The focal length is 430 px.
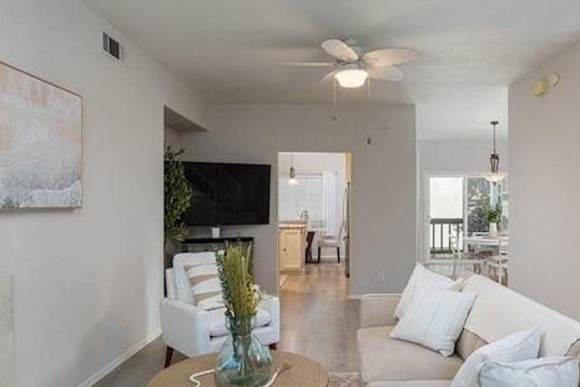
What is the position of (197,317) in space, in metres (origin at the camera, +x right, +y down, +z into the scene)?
(-0.63, 0.86, 2.97)

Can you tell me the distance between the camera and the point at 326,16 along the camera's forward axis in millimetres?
3194

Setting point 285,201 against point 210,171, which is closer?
point 210,171

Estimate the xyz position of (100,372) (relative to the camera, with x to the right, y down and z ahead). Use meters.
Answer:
(-1.41, 1.34, 3.24)

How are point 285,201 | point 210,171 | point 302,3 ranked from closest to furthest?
1. point 302,3
2. point 210,171
3. point 285,201

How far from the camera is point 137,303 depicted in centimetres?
389

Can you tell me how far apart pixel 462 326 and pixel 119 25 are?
10.8 ft

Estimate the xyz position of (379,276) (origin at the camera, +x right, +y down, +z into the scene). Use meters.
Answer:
(1.28, 1.18, 5.90)

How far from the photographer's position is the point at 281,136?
6114mm

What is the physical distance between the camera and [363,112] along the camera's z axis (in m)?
6.03

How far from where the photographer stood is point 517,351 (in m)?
1.46

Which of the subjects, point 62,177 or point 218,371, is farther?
point 62,177

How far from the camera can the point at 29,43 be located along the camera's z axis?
2600 mm

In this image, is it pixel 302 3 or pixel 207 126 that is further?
pixel 207 126

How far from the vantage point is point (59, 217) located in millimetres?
2813

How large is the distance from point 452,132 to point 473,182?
1.61 m

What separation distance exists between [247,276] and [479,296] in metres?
1.36

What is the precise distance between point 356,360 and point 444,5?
2.79 m

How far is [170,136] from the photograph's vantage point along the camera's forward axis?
5929 millimetres

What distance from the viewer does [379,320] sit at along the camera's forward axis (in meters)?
2.98

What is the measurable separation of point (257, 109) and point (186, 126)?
3.33ft

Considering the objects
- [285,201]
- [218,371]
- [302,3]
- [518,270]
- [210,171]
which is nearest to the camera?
[218,371]

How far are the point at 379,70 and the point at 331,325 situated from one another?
2.68m
